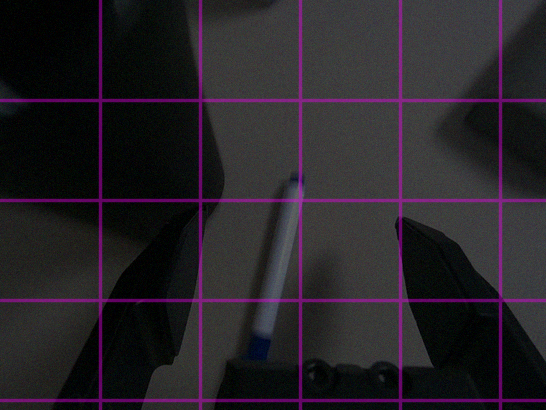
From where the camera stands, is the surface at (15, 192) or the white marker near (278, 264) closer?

The surface at (15, 192)

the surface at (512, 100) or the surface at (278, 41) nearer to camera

The surface at (512, 100)

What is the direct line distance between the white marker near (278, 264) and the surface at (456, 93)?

12.7 cm

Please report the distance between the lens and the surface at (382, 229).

15.4 cm

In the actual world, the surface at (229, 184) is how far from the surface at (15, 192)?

9.8 cm

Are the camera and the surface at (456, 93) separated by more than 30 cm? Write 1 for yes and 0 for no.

0

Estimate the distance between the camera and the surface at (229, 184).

16.3 cm

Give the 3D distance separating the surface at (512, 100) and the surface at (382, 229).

7.6 cm

